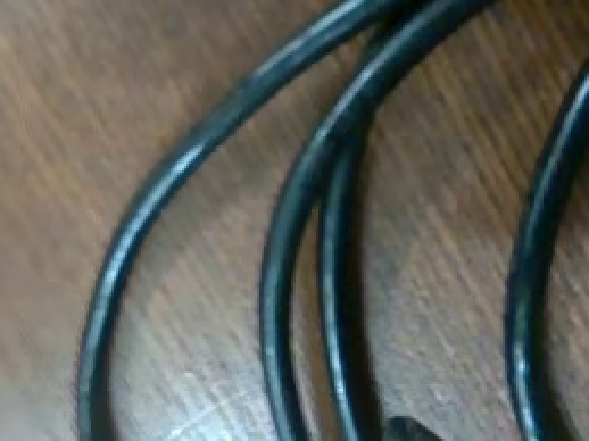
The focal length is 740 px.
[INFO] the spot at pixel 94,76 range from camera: 128 millimeters
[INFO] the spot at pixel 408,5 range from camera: 113 millimeters
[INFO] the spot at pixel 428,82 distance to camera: 119 millimeters
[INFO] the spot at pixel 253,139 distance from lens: 126 millimeters
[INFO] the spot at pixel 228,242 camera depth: 132 millimeters
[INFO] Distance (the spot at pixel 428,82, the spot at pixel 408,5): 13 millimeters
